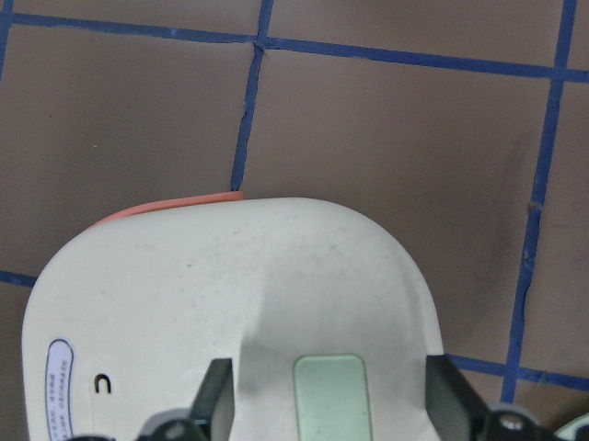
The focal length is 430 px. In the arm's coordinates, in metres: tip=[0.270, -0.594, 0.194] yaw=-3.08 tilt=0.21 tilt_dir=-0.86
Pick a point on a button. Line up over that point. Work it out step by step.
Button: pixel (331, 395)
Where the gripper would land: (330, 370)
Gap right in the image ≈ 0.000 m
Gap up in the image ≈ -0.009 m
Image right, in the arm's axes = (cos(yaw), sin(yaw)) = (cos(-3.08), sin(-3.08)) = (-0.998, -0.062)
Image up, in the arm's axes = (-sin(yaw), cos(yaw)) = (0.062, -0.998)
Move = gap right · image right + gap up · image up = 0.000 · (-0.998, -0.062) + (-0.009) · (0.062, -0.998) = (-0.001, 0.009) m
New position = tip + move = (0.270, -0.594) + (-0.001, 0.009) = (0.269, -0.585) m
Distance to move = √((-0.001)² + 0.009²) = 0.009 m
Already lined up (within 0.02 m)? 0.009 < 0.02, so yes
